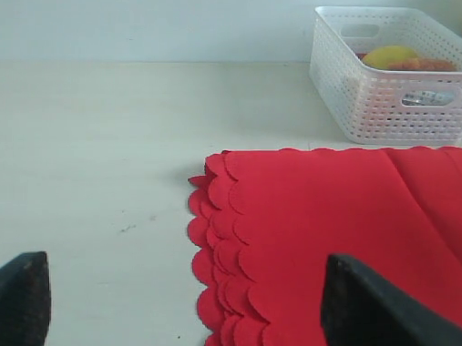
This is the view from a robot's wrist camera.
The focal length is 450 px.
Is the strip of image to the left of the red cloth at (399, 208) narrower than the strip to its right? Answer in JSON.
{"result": "no"}

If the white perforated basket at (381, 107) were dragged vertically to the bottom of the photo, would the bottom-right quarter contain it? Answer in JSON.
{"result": "yes"}

